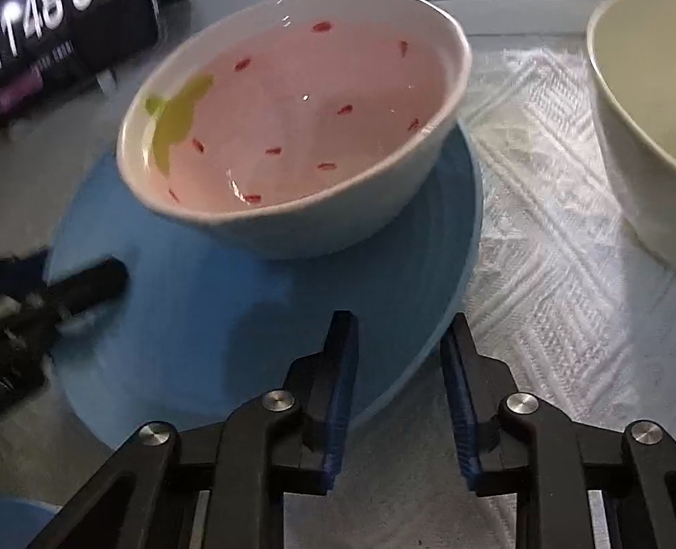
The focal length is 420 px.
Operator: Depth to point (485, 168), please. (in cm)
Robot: 15.4
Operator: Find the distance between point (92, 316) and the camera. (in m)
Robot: 0.162
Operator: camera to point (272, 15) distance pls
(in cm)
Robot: 15.2
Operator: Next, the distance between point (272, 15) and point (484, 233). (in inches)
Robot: 5.0
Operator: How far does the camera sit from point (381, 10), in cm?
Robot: 13.8
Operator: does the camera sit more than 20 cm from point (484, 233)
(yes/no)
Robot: no
